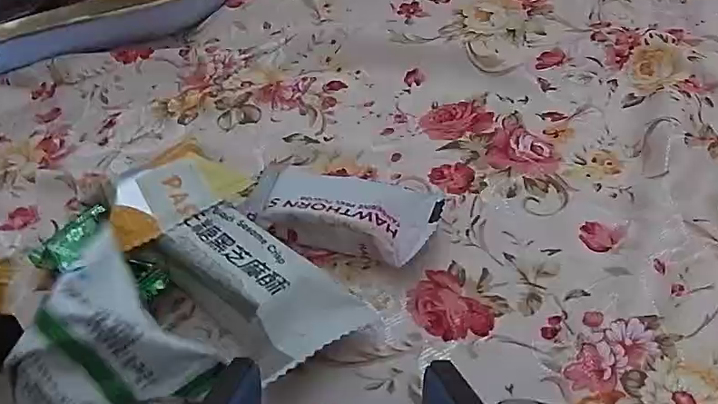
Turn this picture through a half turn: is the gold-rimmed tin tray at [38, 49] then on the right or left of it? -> right
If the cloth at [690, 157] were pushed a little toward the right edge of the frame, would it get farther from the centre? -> yes
